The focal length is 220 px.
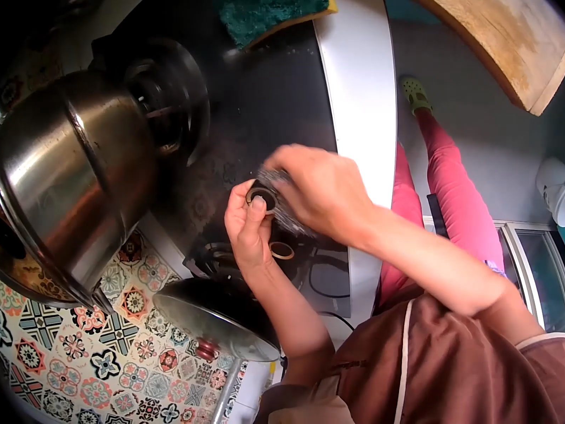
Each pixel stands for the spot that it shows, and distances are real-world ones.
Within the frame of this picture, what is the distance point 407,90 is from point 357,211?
2.622 feet

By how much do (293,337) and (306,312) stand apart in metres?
0.047

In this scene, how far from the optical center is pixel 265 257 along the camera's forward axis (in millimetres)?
309

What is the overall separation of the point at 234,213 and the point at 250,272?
0.286 feet

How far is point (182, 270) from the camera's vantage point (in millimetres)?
578

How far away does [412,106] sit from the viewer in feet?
2.269

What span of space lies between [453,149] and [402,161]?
276 mm

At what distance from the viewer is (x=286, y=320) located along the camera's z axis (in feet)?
1.012

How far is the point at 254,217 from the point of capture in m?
0.261

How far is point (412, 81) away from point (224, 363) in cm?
137.9

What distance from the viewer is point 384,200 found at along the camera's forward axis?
254 mm

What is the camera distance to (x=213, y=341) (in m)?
0.386

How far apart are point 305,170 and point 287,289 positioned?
0.205 metres

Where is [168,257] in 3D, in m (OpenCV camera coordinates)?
(-0.330, 0.126, 0.558)

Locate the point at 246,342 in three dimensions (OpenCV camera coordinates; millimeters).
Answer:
(-136, 461, 671)

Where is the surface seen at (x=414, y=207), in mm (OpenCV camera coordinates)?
(378, -18, 544)

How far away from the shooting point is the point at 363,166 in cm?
23.9

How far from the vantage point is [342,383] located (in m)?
0.164
